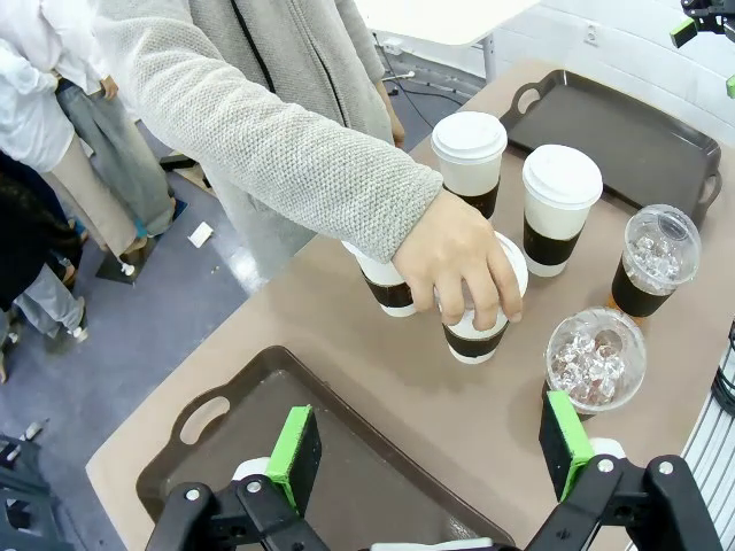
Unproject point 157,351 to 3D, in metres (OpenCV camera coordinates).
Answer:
(-0.949, 0.318, 1.710)

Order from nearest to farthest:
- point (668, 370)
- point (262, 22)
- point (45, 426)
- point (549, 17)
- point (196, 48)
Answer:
point (196, 48) < point (668, 370) < point (262, 22) < point (45, 426) < point (549, 17)

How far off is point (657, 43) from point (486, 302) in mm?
2038

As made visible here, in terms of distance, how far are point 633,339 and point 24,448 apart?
236.3 cm

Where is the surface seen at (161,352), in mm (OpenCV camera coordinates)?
(-926, 320, 1700)

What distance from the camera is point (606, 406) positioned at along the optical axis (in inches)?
11.34

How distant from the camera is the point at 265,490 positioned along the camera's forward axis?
96mm

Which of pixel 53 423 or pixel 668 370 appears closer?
pixel 668 370

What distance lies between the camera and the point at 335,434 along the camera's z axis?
1.526 feet

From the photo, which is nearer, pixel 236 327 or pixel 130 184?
pixel 236 327

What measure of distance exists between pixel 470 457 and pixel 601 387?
0.183 meters

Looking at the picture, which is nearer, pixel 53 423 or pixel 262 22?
pixel 262 22

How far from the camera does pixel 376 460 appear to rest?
44.0 cm

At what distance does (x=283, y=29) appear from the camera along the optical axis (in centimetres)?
47.7

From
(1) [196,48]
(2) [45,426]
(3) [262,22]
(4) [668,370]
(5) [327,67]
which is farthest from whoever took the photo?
(2) [45,426]

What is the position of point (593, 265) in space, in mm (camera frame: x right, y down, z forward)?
(309, -22, 513)

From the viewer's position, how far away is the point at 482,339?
0.409 m

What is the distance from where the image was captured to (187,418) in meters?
0.480

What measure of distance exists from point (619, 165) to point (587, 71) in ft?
5.821

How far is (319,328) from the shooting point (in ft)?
1.801

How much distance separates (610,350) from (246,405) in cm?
42.3

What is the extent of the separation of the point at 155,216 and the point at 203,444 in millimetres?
1882

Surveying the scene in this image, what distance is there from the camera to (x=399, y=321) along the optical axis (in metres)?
0.531
